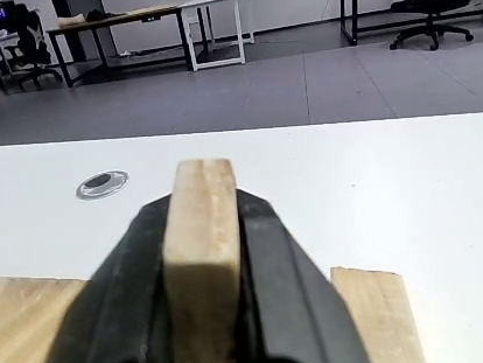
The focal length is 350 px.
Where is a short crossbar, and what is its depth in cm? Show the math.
Location: (204, 249)
Opposite edges: (165, 285), (239, 285)
Span in pixels = 239 − 165 = 74 px
Real span ≈ 1.3 cm
Depth = focal length × real span / span in pixels = 350 × 1.3 / 74 = 6.1 cm
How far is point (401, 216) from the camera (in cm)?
22.1
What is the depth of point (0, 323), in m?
0.18
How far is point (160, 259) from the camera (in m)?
0.06
